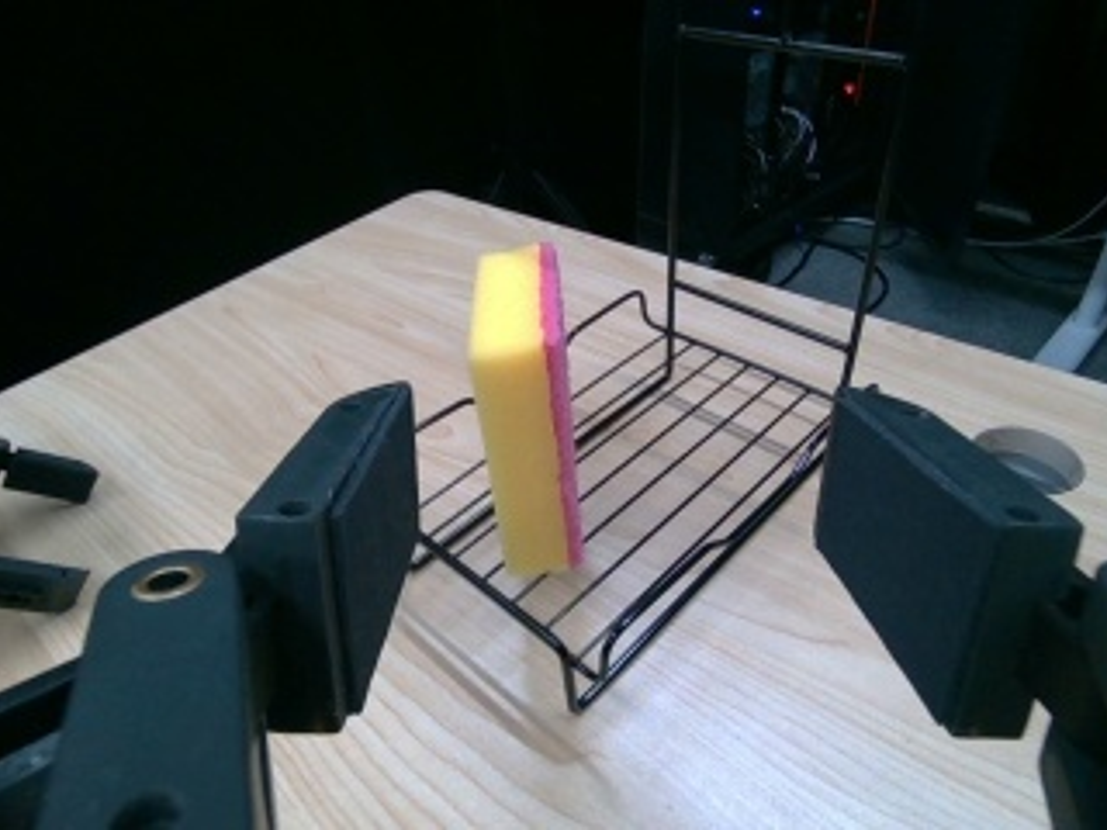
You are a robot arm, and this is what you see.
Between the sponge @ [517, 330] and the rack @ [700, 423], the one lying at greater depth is the rack.
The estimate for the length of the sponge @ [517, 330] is one hundred twenty-three millimetres.
